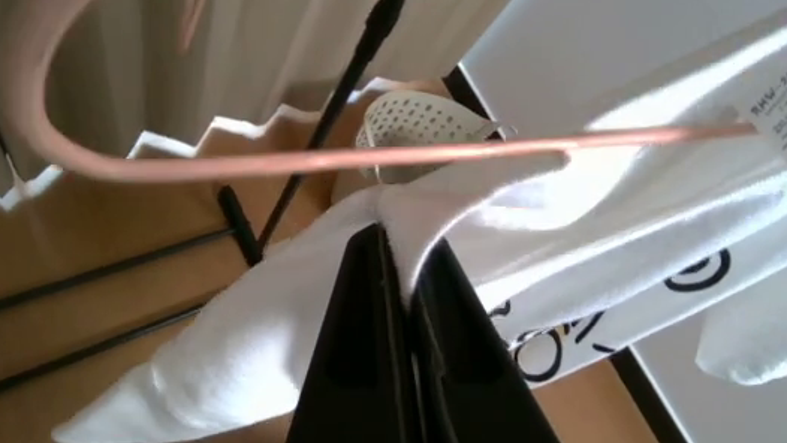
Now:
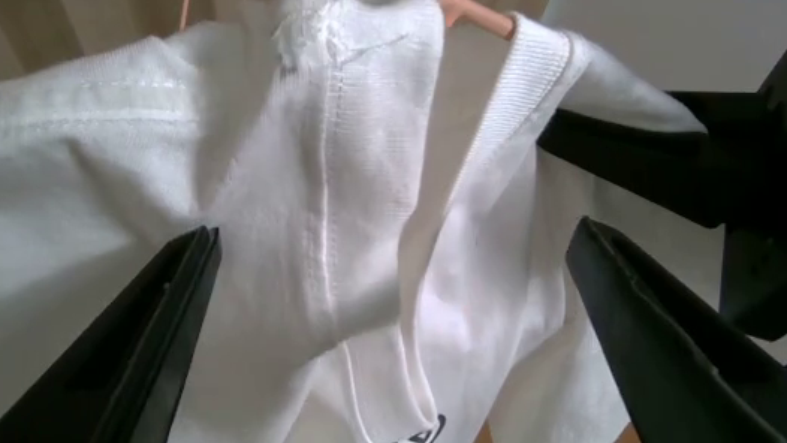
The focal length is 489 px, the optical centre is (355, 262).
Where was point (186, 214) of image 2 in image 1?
out of view
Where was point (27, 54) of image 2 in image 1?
out of view
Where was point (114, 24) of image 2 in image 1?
out of view
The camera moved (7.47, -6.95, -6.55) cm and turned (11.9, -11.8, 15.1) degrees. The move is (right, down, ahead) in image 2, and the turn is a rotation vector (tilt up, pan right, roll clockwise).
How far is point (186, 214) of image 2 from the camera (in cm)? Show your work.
Match in image 1: out of view, so can't triangulate
Estimated depth ≈ 15.7 cm
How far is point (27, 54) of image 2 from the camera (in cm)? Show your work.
Match in image 1: out of view, so can't triangulate
Estimated depth ≈ 64.9 cm
